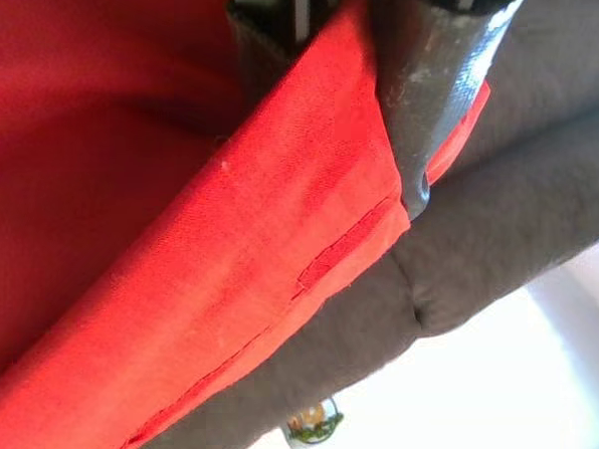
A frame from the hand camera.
Guess how far point (172, 107) is from the lens. (Unit: mm) 77
For the log: distance between point (172, 107) and point (498, 185), in mm? 672
How much more remote from the camera is point (404, 269) than point (153, 228), in mm? 556
Between point (498, 185) and point (52, 83), what's closest to the camera? point (52, 83)
Need depth of point (134, 440) from the camera. (Unit: mm) 79
point (496, 228) further than 250 mm from cam
Answer yes or no. Yes.
